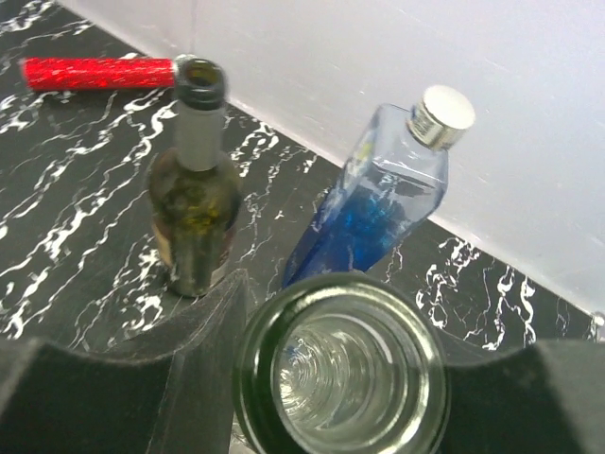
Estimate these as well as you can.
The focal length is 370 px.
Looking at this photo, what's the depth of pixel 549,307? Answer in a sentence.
From where the picture was taken, pixel 549,307 is about 564 millimeters away.
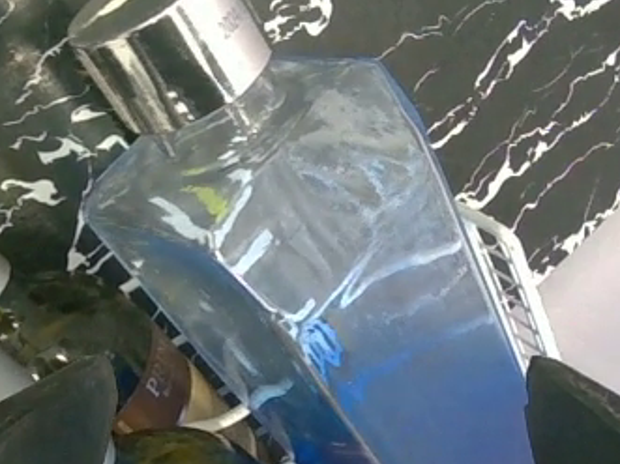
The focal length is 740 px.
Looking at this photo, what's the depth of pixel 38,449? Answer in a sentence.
From where the picture was taken, pixel 38,449 is about 108 millimeters away.
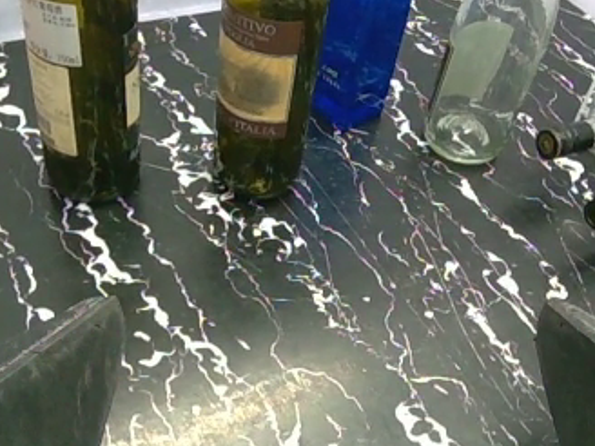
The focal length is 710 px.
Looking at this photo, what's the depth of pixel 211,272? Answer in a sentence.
From where the picture was taken, pixel 211,272 is about 538 millimeters away.
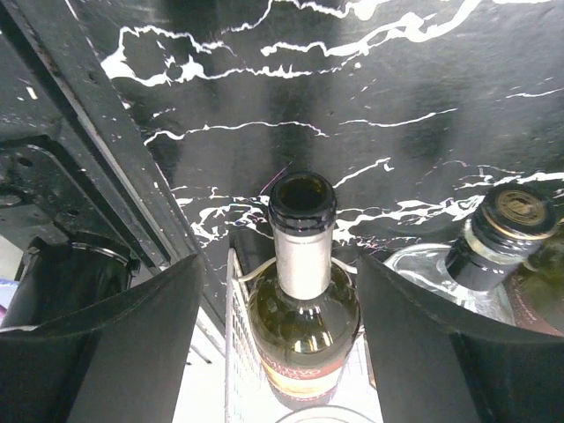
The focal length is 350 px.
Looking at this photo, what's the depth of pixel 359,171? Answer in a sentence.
From where the picture was taken, pixel 359,171 is about 191 millimeters away.
